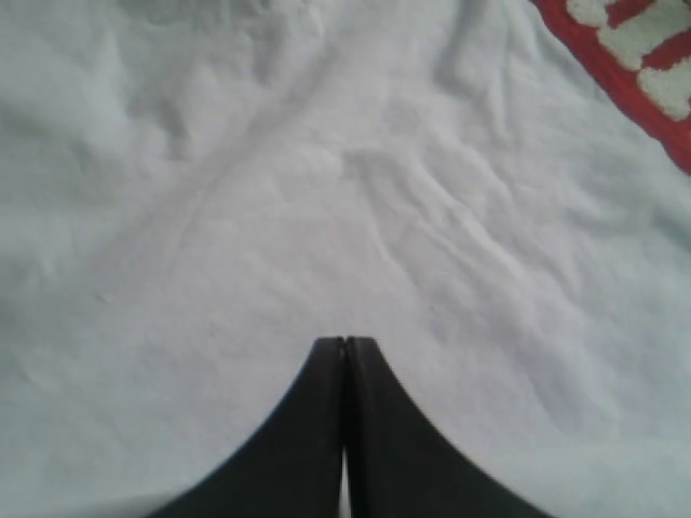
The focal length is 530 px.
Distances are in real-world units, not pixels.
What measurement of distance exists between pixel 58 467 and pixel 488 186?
174mm

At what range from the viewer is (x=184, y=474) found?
168 mm

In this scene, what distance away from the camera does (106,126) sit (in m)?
0.205

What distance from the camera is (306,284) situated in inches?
7.39

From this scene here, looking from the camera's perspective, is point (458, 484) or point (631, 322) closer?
point (458, 484)

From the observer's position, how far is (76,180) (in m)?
0.198

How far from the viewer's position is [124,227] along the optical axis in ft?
0.635

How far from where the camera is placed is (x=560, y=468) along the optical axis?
0.169 metres

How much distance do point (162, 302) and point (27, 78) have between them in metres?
0.108

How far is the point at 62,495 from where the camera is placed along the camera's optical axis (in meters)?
0.167

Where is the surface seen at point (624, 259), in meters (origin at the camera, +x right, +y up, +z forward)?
(0.100, -0.009, 0.191)

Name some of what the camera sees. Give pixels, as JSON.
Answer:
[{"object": "lettering", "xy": [637, 65]}]

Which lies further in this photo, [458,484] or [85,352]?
[85,352]

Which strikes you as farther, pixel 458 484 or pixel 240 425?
pixel 240 425

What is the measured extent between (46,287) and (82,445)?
0.181ft

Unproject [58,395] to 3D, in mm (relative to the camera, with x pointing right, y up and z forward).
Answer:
(-93, -53, 176)

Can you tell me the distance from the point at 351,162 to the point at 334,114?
2.1 centimetres

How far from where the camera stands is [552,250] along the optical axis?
192mm
